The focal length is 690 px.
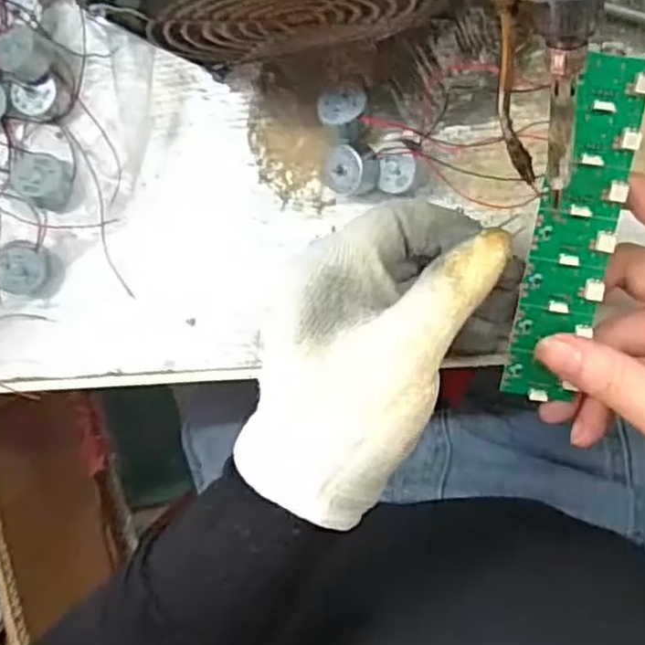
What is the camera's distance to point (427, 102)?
31.5cm

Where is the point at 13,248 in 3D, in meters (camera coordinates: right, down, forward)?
(-0.150, -0.037, 0.350)

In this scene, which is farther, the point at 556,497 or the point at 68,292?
the point at 556,497

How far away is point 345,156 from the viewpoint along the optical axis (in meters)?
0.309

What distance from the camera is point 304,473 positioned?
0.249 meters

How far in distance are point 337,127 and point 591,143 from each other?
0.381 feet

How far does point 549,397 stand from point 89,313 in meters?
0.228

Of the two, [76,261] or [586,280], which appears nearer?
[586,280]

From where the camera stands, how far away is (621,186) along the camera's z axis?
0.243 metres

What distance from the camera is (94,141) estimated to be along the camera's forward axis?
1.129 ft

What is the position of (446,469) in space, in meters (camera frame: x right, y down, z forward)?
(0.080, 0.094, 0.452)

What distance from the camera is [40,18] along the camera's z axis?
331mm

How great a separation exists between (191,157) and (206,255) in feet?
0.159

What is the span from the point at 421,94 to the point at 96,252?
17.8cm

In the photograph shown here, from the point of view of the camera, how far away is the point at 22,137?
35.2 centimetres

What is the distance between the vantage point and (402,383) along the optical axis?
241 mm

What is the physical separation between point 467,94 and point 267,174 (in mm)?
103

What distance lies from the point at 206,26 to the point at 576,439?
22.2cm

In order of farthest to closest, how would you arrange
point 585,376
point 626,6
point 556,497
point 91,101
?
point 556,497, point 91,101, point 626,6, point 585,376

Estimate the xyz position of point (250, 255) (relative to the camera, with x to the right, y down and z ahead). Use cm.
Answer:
(-3.5, -3.4, 34.3)

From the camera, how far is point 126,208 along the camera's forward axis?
348mm

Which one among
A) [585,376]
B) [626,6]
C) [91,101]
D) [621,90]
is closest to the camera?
[621,90]

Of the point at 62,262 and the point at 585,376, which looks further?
the point at 62,262
